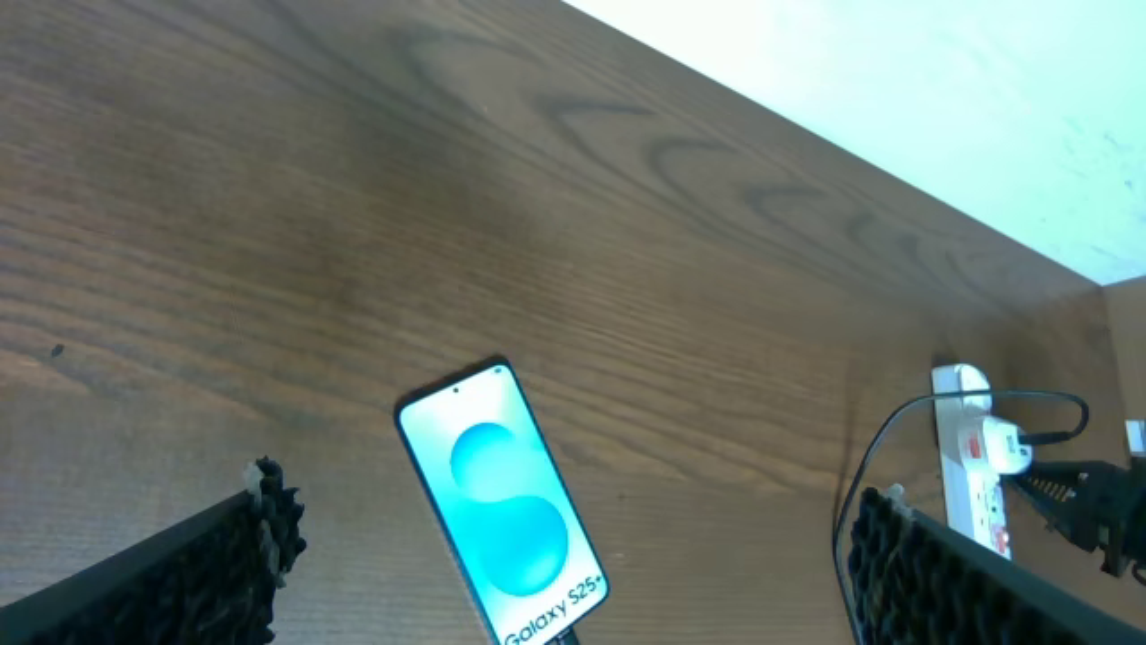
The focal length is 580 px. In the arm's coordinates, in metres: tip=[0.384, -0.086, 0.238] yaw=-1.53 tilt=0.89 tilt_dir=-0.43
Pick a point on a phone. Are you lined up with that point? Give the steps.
Phone: pixel (462, 418)
Where the gripper would land if lowered straight down: (341, 514)
Offset right in the image ~ 0.057 m
Offset up in the image ~ 0.053 m
Image right, in the arm's axes = (cos(yaw), sin(yaw)) = (cos(-1.53), sin(-1.53)) = (0.041, -0.999)
Image up, in the arm's axes = (-sin(yaw), cos(yaw)) = (0.999, 0.041)
Move = offset right * image right + offset up * image up = 0.057 * (0.041, -0.999) + 0.053 * (0.999, 0.041) = (0.055, -0.055) m
Goal = tip + move = (0.384, -0.086) + (0.055, -0.055) = (0.439, -0.141) m
Length of the move = sqrt(0.055**2 + (-0.055)**2) = 0.078 m
Lined up (within 0.02 m)? 0.078 >= 0.02, so no
